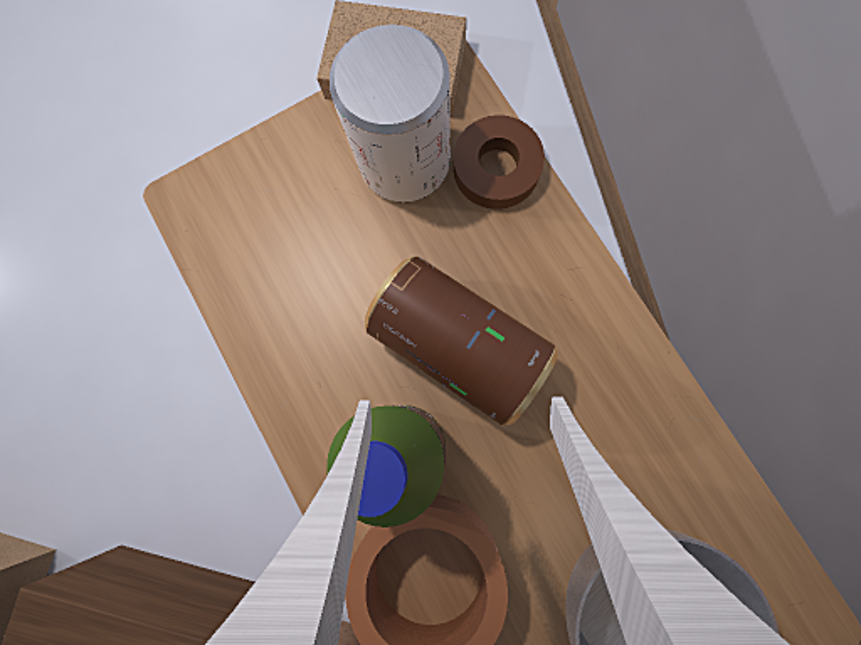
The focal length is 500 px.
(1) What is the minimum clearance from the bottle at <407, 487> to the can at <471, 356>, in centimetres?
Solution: 2.2 centimeters
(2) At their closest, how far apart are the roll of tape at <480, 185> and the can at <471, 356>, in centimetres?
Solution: 7.0 centimeters
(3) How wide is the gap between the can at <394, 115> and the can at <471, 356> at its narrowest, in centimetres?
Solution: 5.6 centimeters
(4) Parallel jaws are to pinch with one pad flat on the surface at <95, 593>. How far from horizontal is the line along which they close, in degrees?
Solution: 0 degrees
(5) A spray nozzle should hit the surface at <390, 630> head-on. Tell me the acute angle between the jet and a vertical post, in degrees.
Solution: 90 degrees
